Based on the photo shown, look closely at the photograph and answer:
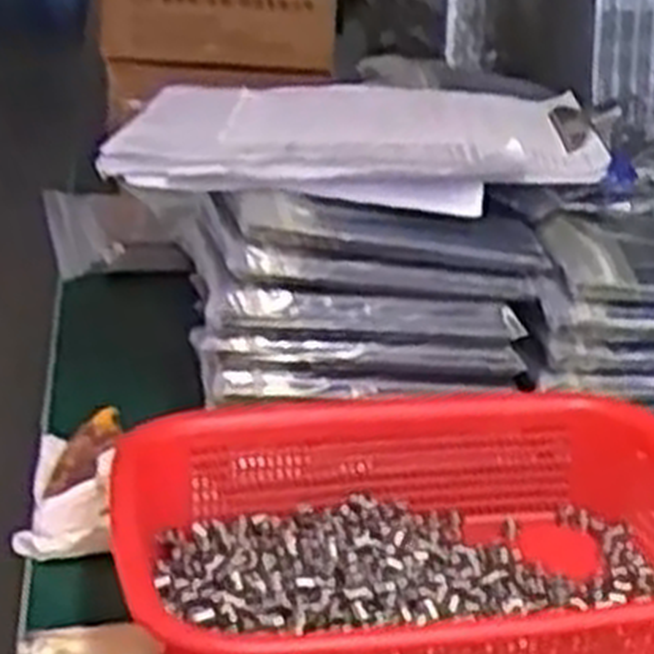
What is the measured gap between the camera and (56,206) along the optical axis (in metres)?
1.251

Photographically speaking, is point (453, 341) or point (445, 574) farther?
point (453, 341)

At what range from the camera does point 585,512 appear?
697 mm

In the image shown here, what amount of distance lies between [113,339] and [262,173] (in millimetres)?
351

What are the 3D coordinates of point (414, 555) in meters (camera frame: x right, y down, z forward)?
(0.043, 0.112, 0.616)

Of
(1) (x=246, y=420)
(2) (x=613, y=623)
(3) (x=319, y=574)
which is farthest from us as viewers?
(1) (x=246, y=420)

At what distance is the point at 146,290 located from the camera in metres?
1.123

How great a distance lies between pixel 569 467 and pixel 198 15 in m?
1.027

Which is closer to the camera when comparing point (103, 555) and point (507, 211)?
point (103, 555)

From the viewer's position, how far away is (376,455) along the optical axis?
68.5 centimetres

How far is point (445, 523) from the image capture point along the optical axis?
691 mm

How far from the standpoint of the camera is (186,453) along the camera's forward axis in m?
0.662

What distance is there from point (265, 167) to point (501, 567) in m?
0.291

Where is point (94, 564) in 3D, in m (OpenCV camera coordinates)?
(-0.121, 0.124, 0.673)

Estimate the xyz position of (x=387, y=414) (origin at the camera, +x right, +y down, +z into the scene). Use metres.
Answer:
(0.033, 0.047, 0.681)

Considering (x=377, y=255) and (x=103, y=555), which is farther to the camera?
(x=377, y=255)

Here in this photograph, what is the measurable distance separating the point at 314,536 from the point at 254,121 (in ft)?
1.157

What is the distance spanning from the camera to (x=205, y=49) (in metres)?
1.614

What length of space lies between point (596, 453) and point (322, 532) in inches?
6.60

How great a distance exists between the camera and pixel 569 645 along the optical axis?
51.0cm

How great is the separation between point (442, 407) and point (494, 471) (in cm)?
5.0

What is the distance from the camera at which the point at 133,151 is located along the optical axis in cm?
79.9

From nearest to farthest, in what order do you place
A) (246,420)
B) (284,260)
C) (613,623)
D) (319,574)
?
(613,623), (319,574), (246,420), (284,260)
